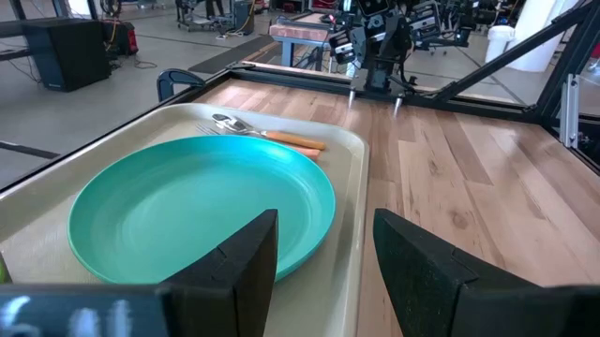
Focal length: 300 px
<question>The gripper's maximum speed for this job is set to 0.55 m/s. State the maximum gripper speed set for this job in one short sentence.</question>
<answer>The maximum gripper speed is 0.55 m/s.</answer>
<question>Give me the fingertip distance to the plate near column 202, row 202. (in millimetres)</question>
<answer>~260 millimeters</answer>
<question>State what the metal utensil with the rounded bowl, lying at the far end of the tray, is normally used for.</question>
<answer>Scooping and eating food</answer>
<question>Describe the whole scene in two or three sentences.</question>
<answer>A pale tray holding a turquoise plate and some utensils sits on a wooden tabletop, with dark gripper fingers in the foreground. A black metal frame runs around the table, and a dark robotic device stands at its far side. Behind it is a workspace with a grey floor and assorted equipment.</answer>
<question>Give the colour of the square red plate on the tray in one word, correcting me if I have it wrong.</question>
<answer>Turquoise</answer>
